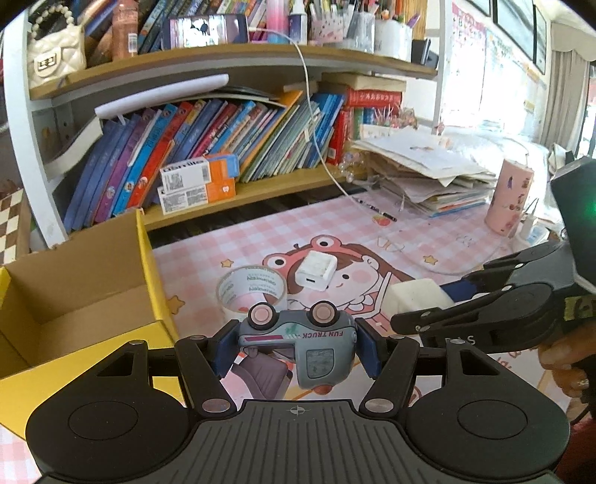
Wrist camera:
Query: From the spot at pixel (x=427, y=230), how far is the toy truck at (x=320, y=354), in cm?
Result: About 47.0 centimetres, straight-line.
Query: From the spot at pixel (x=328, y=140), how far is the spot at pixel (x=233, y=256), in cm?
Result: About 38.3 centimetres, straight-line.
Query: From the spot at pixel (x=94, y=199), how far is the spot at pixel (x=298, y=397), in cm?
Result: About 49.0 centimetres, straight-line.
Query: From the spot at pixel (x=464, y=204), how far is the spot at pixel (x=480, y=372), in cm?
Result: About 63.2 centimetres, straight-line.
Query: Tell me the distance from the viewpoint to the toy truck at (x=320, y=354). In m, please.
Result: Looks like 0.116 metres.
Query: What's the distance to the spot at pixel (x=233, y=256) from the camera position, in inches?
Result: 17.0 inches or so.
